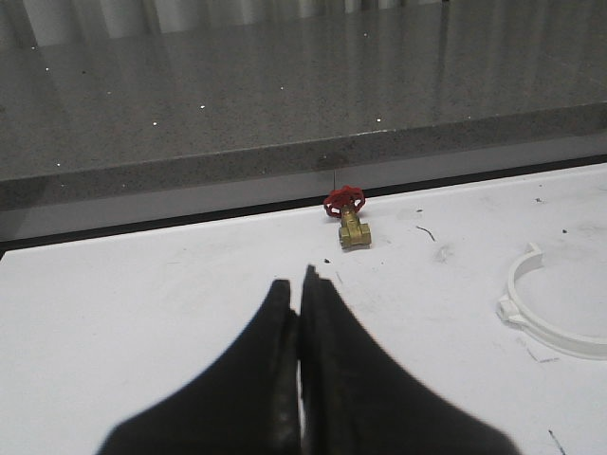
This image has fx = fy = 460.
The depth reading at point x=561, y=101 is 23.4in.
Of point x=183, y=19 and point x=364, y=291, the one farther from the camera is point x=183, y=19.
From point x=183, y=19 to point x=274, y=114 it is 22.4in.
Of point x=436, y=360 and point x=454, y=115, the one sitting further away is point x=454, y=115.
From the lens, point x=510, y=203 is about 23.0in away.
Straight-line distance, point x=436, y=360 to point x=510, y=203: 10.6in.
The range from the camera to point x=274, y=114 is 25.0in.
